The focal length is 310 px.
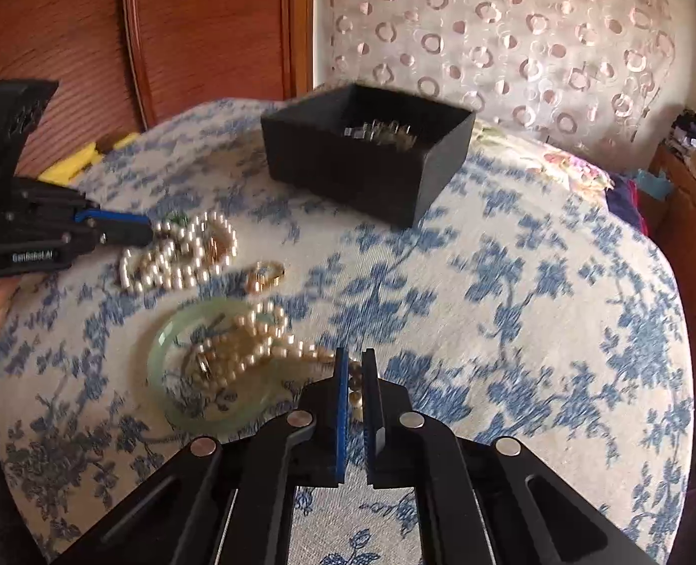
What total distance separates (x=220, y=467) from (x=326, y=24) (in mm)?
2489

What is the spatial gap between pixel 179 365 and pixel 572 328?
8.67 inches

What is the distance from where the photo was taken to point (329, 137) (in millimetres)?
177

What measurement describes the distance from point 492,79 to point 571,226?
1880 mm

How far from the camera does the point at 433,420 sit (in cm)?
7.7

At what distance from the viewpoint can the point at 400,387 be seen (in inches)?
3.77

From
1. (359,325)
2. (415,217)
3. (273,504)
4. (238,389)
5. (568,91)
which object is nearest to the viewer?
(273,504)

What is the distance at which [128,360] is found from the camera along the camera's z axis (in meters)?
0.135

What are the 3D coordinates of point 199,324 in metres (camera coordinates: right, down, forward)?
(-0.080, 0.022, 0.152)

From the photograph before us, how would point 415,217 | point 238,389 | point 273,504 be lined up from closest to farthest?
point 273,504
point 238,389
point 415,217

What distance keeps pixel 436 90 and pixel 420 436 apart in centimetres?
216.7

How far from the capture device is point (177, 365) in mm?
136

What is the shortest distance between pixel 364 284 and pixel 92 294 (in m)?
0.191

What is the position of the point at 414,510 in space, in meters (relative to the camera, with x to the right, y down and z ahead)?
(0.026, 0.090, 0.096)

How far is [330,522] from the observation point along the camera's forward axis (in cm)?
9.4

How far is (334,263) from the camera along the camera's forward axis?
18.0 centimetres

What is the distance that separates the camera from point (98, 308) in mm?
156

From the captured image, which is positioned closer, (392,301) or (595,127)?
(392,301)

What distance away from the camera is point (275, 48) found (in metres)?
1.008

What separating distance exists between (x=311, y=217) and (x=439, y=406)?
0.476 ft

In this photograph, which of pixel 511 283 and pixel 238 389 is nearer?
pixel 238 389

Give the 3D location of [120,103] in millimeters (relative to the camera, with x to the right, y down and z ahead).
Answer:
(-681, -531, 610)

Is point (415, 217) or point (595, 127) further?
point (595, 127)
